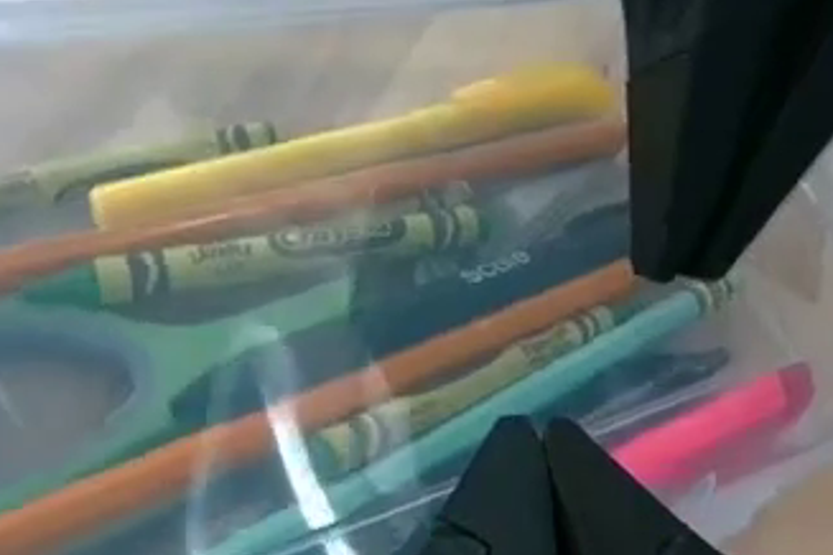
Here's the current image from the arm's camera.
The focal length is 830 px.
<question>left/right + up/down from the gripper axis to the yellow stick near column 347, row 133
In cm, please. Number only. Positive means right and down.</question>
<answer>-4.4, -2.9</answer>
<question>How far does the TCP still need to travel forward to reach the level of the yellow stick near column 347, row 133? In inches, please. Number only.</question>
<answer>4.8</answer>
